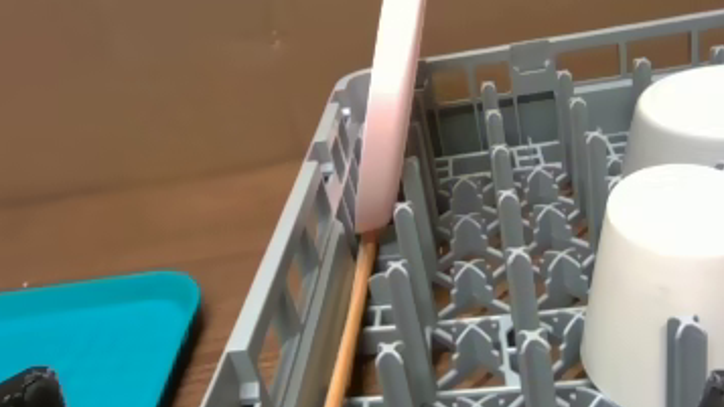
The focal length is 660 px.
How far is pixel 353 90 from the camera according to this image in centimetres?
50.8

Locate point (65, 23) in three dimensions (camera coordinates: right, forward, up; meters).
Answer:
(-0.271, 0.599, 0.166)

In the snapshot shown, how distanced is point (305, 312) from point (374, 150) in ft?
0.307

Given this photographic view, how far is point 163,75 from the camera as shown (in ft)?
2.025

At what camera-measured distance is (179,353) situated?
403mm

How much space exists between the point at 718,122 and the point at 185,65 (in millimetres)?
453

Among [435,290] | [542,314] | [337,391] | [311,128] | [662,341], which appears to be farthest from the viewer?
[311,128]

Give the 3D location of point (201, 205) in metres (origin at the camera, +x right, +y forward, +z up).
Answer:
(-0.146, 0.608, -0.001)

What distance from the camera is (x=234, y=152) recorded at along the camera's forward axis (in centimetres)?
65.4

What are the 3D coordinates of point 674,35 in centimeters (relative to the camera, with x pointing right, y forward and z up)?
(23.6, 48.2, 12.7)

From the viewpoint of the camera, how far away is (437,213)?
471mm

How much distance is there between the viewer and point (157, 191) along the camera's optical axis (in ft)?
2.160

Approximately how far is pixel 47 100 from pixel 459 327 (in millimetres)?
486

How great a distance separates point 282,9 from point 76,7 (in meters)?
0.190

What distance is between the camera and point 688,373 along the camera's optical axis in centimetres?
23.0

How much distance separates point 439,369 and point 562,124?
0.725ft

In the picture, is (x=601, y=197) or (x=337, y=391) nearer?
(x=337, y=391)

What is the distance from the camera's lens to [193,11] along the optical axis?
58.3 cm

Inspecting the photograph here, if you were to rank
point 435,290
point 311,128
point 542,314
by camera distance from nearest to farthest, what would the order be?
point 542,314
point 435,290
point 311,128

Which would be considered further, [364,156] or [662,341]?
[364,156]

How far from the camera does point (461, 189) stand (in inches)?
19.02

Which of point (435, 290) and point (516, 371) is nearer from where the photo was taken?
point (516, 371)

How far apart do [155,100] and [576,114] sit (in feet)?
1.326
